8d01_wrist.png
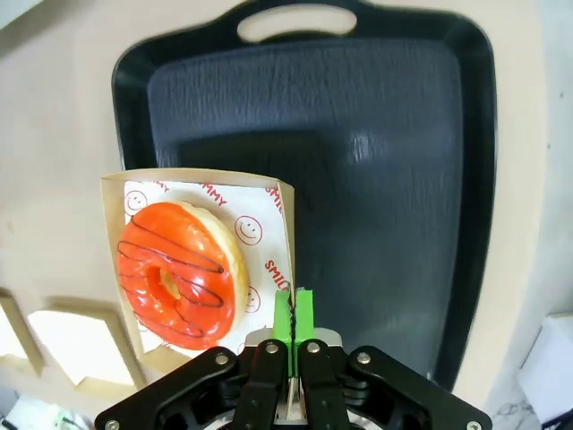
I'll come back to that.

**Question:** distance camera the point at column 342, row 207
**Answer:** 25 cm

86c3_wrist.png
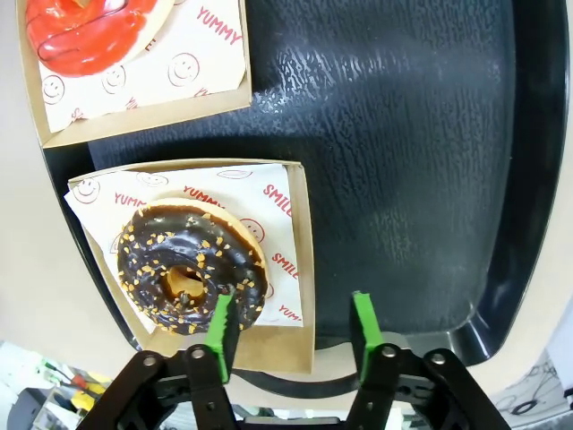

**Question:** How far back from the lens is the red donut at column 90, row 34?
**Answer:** 11 cm

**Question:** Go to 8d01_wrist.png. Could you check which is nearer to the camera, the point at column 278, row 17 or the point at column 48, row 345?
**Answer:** the point at column 278, row 17

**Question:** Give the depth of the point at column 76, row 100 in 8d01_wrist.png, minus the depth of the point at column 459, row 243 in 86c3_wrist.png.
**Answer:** 6 cm

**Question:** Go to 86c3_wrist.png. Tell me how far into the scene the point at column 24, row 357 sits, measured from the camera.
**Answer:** 55 cm

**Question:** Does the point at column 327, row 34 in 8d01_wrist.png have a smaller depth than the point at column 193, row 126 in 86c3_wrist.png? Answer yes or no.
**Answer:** no

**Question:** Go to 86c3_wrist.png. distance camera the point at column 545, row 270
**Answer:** 18 cm

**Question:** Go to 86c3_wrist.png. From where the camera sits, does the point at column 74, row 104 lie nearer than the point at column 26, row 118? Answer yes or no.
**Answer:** yes

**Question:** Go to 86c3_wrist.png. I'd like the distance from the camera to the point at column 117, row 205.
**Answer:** 15 cm

